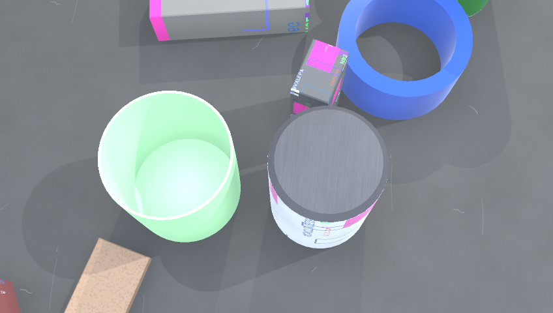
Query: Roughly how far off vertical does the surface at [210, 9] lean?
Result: 88°
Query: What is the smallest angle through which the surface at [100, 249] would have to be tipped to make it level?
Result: 0°
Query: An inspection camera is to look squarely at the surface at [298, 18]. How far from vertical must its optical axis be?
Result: 90°
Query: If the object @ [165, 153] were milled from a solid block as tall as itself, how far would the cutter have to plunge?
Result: 89 mm
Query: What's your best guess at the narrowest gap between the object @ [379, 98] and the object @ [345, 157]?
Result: 47 mm
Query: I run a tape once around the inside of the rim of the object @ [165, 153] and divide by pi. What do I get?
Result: 83 mm
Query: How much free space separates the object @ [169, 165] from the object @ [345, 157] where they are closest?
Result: 23 mm
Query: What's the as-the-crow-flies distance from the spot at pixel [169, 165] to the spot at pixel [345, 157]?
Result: 168 mm
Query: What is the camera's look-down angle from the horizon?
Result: 73°
